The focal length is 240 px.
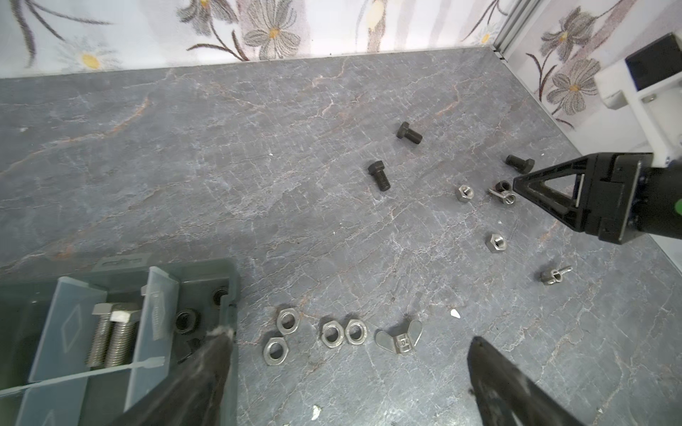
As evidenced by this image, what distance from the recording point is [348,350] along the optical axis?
0.263m

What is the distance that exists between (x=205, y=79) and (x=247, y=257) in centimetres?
29.8

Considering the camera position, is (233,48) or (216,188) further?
(233,48)

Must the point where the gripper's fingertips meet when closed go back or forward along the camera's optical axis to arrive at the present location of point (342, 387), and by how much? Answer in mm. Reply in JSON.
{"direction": "forward", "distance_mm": 153}

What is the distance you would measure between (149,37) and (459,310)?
0.597 m

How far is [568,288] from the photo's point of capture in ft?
1.135

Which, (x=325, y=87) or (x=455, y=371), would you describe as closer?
(x=455, y=371)

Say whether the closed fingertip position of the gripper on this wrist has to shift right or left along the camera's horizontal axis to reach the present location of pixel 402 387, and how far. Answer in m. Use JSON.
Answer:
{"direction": "right", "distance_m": 0.059}

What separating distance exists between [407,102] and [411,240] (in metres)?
0.264

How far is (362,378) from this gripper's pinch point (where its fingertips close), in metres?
0.199

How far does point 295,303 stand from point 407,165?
0.850 feet

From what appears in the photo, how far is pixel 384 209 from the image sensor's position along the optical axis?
0.346 m

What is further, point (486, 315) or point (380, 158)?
point (380, 158)

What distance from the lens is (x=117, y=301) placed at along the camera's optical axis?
0.787 feet

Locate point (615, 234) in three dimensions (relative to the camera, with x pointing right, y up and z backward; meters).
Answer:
(0.214, -0.018, -0.190)

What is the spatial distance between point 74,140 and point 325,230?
0.343 metres

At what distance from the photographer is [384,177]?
352 mm

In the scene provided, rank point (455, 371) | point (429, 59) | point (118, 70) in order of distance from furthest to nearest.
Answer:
point (429, 59), point (118, 70), point (455, 371)

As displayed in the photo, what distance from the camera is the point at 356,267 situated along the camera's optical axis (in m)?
0.303

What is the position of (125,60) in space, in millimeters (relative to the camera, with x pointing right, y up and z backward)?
(-365, 229, -388)

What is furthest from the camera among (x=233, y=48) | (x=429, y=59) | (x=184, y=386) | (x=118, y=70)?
(x=429, y=59)

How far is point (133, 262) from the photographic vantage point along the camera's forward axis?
0.728ft

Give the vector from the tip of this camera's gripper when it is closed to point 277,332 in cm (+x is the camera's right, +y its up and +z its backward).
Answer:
(-7.6, -7.4, -16.4)

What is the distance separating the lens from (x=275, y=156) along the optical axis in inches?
13.83

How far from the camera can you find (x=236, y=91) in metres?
0.391

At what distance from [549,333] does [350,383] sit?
269mm

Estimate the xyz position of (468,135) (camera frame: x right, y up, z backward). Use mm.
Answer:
(223, 131, -446)
